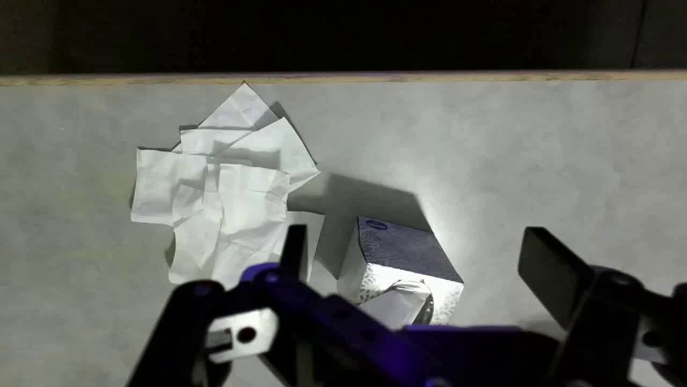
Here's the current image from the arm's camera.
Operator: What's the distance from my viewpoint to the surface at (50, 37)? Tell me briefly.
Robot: The estimated depth of the surface at (50, 37) from the camera is 1.179 m.
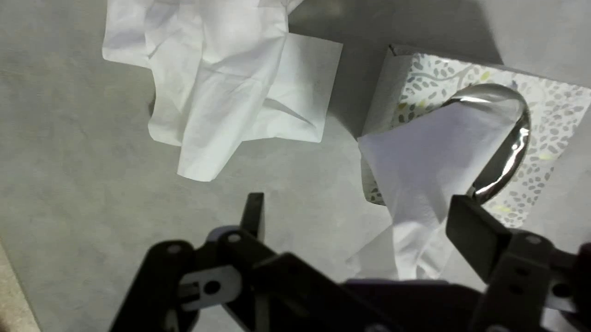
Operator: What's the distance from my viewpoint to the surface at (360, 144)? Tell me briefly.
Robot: The estimated depth of the surface at (360, 144) from the camera is 0.228 m.
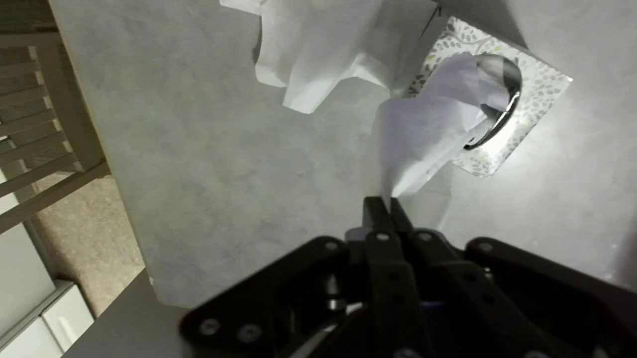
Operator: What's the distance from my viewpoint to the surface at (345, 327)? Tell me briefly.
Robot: The estimated depth of the surface at (345, 327) from the camera is 0.089 m.
